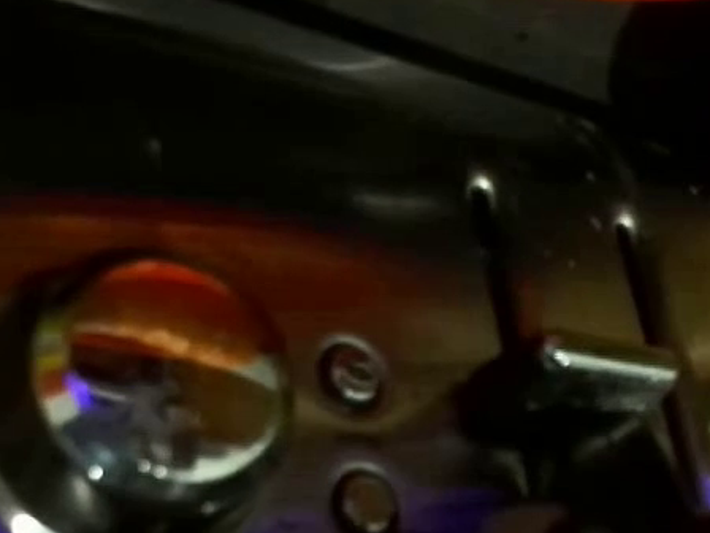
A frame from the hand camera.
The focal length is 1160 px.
Input: Is the toaster at (x=360, y=262) less than 15 in away from where the picture was taken? Answer in JSON.
Output: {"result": true}
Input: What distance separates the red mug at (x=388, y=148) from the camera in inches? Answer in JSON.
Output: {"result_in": null}
Input: Can you tell how far the spot at pixel (x=78, y=238) is from the camera in inches? Answer in JSON.
Output: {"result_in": 6}
